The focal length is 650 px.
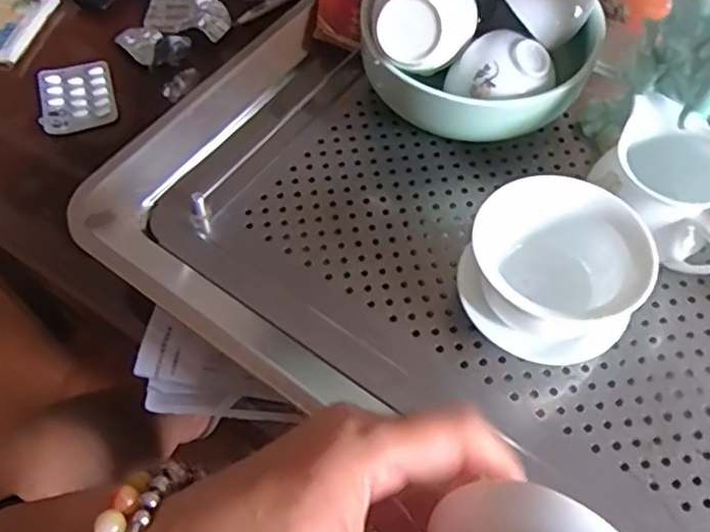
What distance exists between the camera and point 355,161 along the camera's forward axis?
1.530 ft

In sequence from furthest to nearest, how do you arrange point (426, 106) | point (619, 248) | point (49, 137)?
point (49, 137) > point (426, 106) > point (619, 248)

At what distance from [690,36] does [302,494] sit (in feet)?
1.08

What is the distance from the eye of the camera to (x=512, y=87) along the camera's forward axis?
1.389ft

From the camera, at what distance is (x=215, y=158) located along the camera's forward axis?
0.47 meters

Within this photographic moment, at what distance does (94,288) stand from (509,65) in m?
0.38

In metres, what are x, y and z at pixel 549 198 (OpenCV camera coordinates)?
(0.111, -0.039, 0.374)

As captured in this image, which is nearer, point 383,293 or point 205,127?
point 383,293

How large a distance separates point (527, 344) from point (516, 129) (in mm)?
151

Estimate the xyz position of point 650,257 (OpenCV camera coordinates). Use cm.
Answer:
(15.3, -0.5, 33.9)

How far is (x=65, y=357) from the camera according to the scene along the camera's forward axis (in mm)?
1026

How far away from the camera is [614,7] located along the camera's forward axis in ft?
1.78

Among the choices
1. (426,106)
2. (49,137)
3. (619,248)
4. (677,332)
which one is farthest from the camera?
(49,137)

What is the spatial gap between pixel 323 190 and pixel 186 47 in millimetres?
228

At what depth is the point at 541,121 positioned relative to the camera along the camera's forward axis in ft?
1.44

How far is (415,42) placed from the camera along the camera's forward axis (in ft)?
1.35

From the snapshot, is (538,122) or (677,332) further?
(538,122)

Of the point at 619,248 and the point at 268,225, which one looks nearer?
the point at 619,248

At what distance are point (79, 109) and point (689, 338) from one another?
0.50 m

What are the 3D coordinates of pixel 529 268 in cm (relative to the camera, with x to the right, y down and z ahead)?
(10.4, 0.1, 39.0)

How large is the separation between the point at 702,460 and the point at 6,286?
839mm

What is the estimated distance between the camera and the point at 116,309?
568mm

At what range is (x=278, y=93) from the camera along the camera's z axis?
502 millimetres
